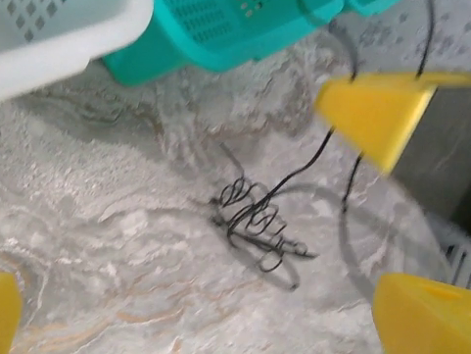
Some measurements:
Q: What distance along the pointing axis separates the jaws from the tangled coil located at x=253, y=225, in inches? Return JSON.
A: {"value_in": 8.4}
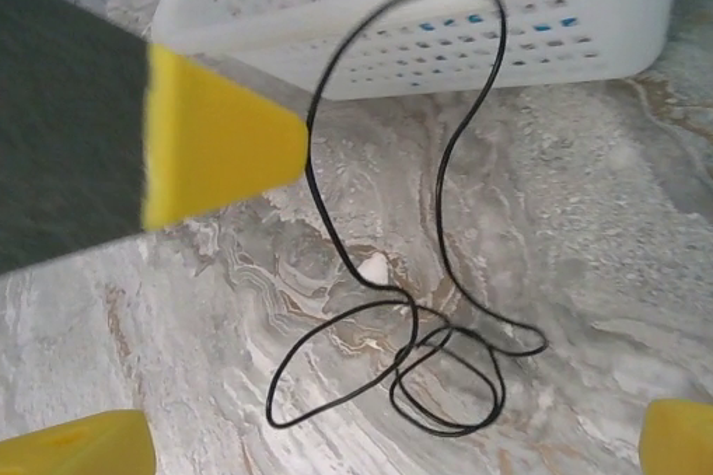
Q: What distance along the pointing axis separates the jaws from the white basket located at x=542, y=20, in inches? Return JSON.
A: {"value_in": 5.4}
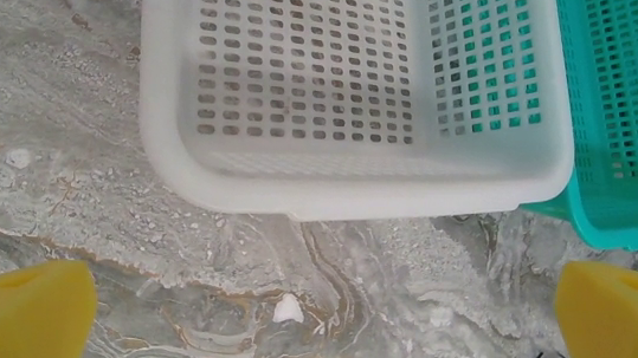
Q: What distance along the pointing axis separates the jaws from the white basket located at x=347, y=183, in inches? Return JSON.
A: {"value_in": 4.3}
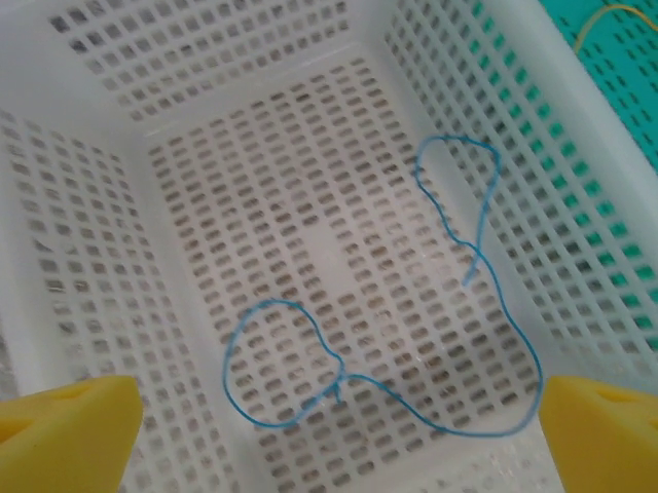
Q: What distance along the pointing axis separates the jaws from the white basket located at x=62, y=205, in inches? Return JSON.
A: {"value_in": 4.8}
